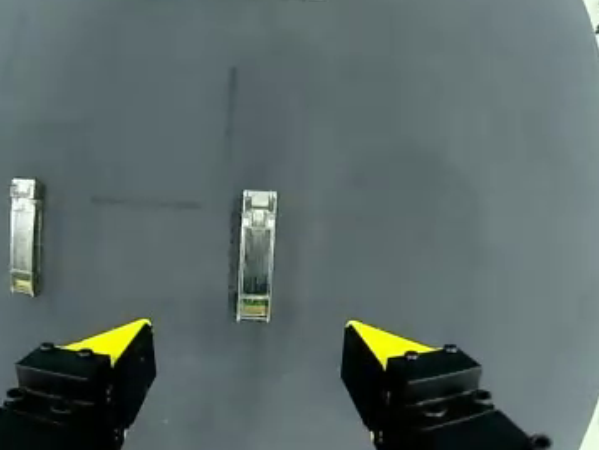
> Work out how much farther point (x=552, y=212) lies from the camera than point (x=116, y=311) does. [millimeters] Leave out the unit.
47
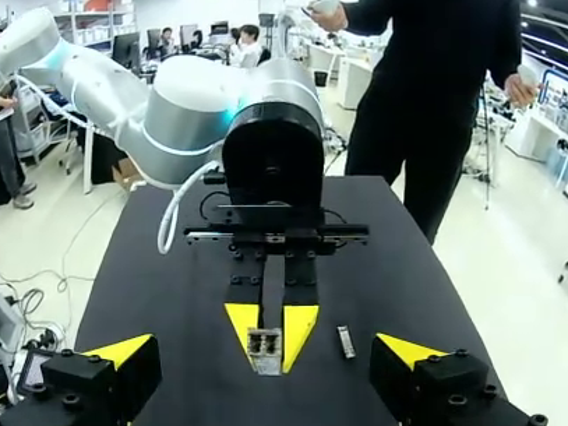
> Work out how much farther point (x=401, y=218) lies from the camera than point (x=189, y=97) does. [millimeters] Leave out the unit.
363
